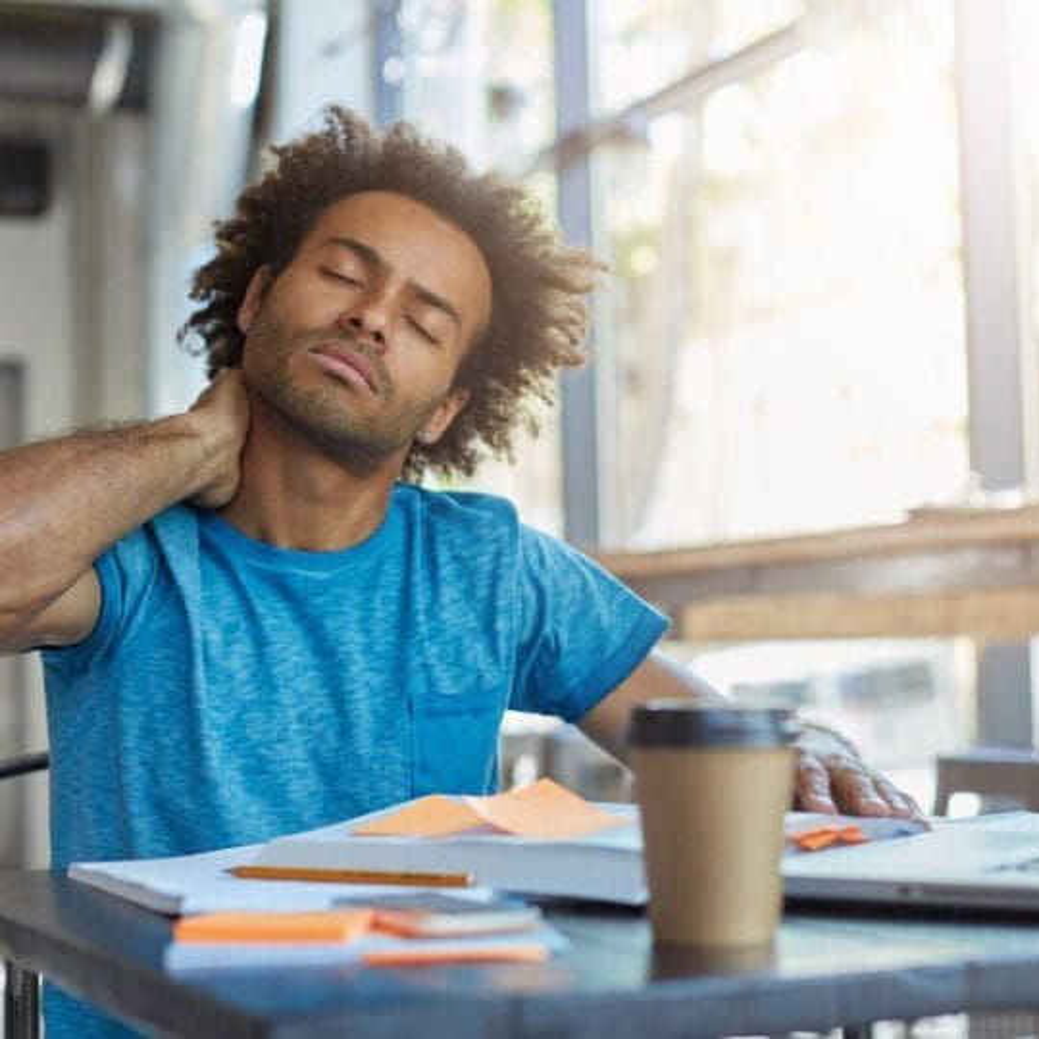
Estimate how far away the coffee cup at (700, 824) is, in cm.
165.1
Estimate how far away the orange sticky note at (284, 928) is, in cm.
162.7
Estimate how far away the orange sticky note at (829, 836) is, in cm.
198.6
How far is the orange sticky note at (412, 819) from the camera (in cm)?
193.8
